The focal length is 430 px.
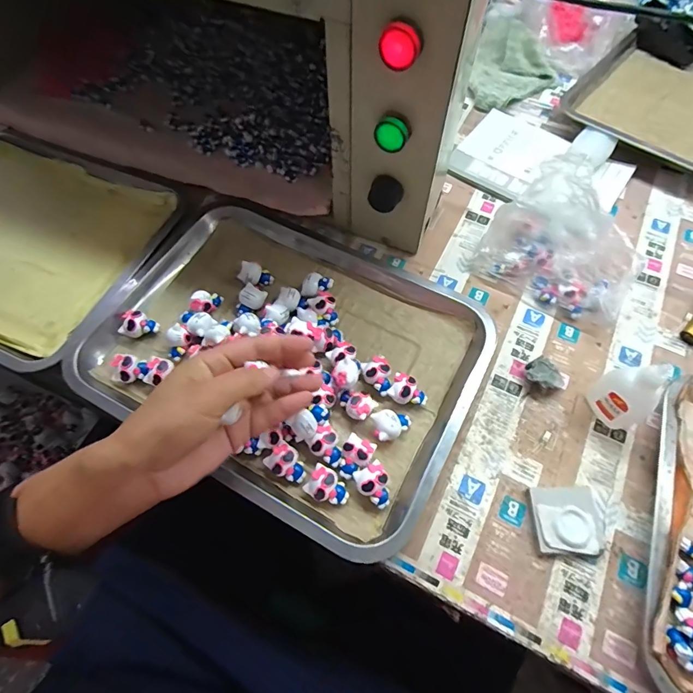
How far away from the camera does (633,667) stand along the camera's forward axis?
30.6cm

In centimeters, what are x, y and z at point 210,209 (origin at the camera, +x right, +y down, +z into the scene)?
(-15.7, -15.8, 49.7)

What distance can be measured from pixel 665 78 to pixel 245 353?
70.3 centimetres

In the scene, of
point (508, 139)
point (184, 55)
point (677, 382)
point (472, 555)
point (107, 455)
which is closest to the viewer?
point (107, 455)

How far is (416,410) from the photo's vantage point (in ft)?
1.273

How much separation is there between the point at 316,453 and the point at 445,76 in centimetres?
30.3

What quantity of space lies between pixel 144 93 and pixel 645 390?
753mm

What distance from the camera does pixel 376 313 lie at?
0.436 meters

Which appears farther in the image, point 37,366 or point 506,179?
point 506,179

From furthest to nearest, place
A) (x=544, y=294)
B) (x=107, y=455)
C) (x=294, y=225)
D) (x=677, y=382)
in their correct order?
(x=294, y=225) → (x=544, y=294) → (x=677, y=382) → (x=107, y=455)

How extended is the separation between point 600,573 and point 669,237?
0.378 metres

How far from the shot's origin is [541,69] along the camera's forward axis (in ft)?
2.002

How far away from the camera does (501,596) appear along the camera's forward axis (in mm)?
325

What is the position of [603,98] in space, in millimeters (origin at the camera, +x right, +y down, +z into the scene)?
(348, -336, 583)

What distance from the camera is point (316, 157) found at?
20.64 inches

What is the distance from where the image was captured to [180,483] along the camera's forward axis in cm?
28.4

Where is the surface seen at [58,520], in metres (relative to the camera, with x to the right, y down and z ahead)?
(-0.179, 0.108, 0.266)

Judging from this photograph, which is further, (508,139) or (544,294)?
(508,139)

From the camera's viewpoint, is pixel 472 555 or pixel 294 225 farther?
pixel 294 225

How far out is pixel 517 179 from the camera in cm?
52.4

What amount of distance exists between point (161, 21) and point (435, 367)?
0.620 m

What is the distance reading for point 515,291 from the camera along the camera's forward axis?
45.2cm

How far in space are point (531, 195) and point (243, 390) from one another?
1.120 ft
